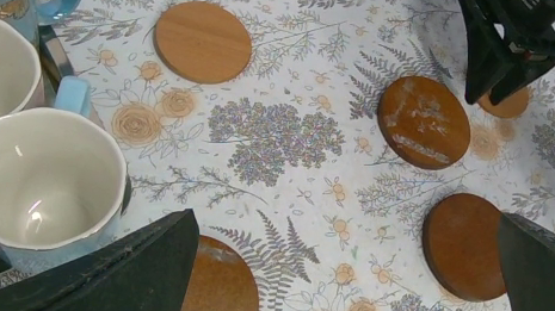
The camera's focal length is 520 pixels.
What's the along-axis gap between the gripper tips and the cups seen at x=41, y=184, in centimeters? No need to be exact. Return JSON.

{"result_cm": 11}

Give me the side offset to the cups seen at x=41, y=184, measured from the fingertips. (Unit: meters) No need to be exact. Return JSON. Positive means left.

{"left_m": 0.19}

